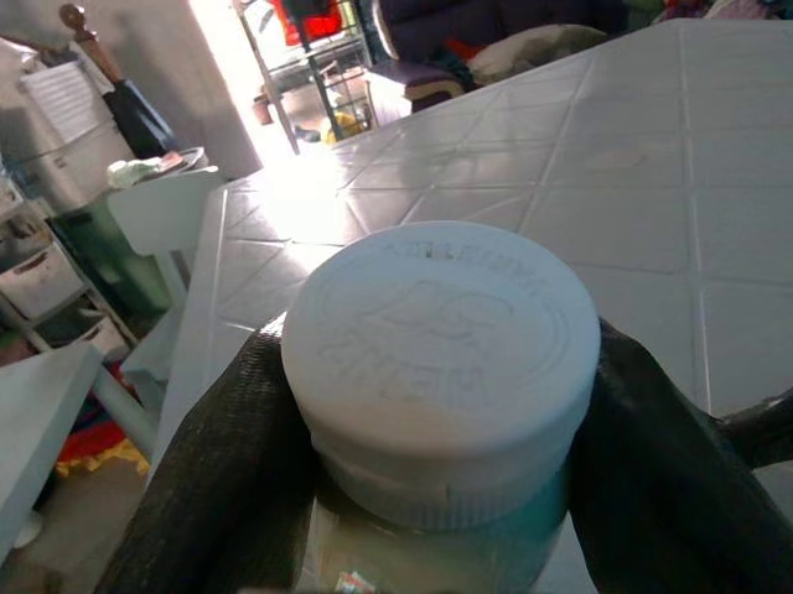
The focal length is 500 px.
The width across the white screw cap works out to 0.04m.
The white screw cap has a depth from the camera of 0.06m.
